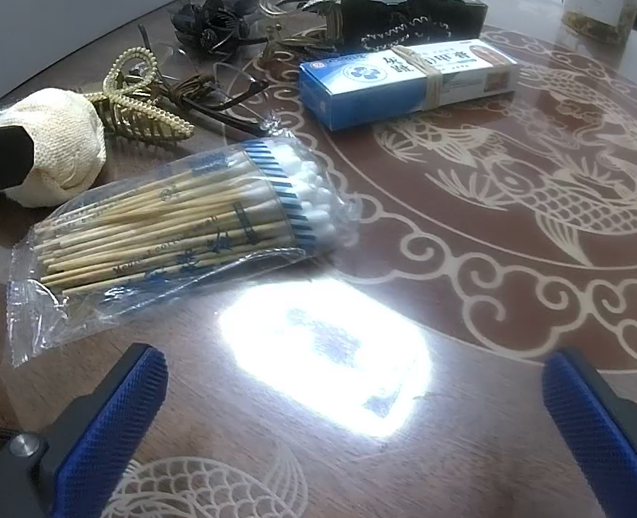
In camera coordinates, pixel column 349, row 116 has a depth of 21.6 cm.
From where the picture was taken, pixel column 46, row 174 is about 16.5 cm away.
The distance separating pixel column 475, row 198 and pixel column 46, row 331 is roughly 18.7 cm.
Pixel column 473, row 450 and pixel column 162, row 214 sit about 13.2 cm from each other.
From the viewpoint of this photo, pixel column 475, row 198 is 19.1 cm away.
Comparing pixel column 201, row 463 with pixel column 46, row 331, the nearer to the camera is pixel column 201, row 463.
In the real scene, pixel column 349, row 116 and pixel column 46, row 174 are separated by 14.8 cm, point to point.
